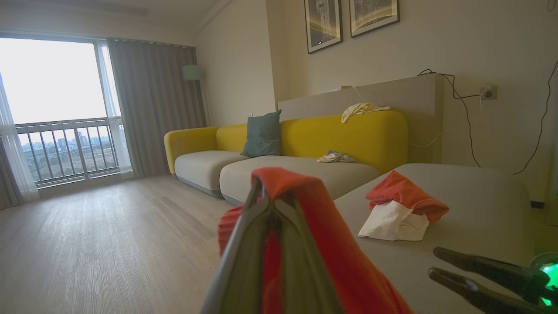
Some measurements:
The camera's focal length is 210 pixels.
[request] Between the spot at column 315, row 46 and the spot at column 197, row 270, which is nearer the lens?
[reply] the spot at column 197, row 270
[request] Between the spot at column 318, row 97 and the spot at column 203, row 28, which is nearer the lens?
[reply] the spot at column 318, row 97
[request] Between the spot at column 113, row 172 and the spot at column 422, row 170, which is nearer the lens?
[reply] the spot at column 422, row 170
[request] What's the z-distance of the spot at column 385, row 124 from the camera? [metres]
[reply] approximately 1.31 meters
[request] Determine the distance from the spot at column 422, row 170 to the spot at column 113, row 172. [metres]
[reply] approximately 3.65 meters
